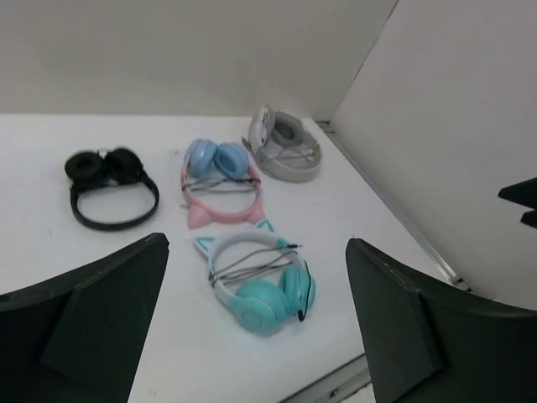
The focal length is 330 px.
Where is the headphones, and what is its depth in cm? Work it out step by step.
Location: (92, 171)
Opposite edges: (71, 196), (152, 182)
Span in the image = sqrt((152 - 71)^2 + (196 - 182)^2) = 82 px
Real span ≈ 14.1 cm
Distance from the camera = focal length * real span / span in the image = 330 * 14.1 / 82 = 56.7 cm
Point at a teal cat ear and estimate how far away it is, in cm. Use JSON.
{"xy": [263, 224], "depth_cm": 70.3}
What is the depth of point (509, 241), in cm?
76.6
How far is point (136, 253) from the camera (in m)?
0.117
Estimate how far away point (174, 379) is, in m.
0.454
